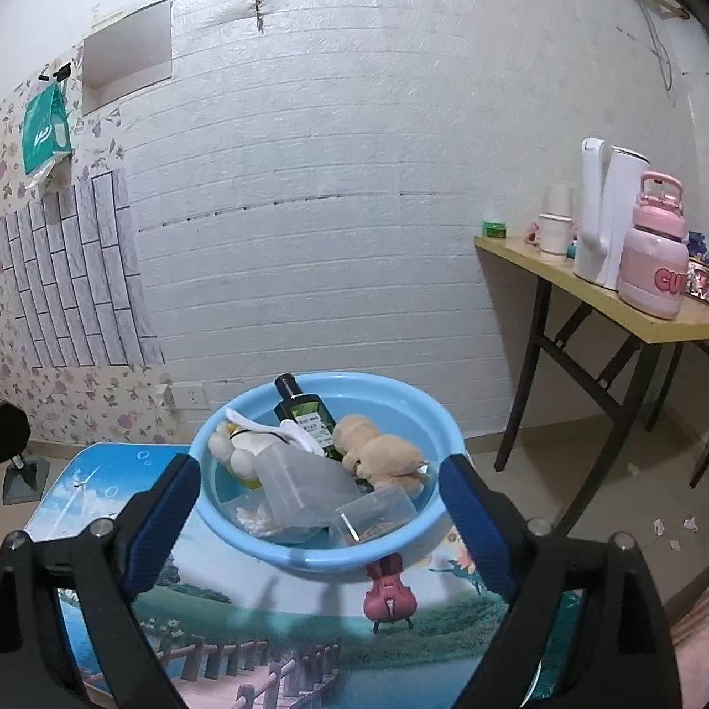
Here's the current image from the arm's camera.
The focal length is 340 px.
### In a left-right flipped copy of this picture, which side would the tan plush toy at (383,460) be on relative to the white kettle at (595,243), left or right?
right

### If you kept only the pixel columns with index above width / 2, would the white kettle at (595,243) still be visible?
yes

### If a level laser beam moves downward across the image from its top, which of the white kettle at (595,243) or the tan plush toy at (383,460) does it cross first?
the white kettle

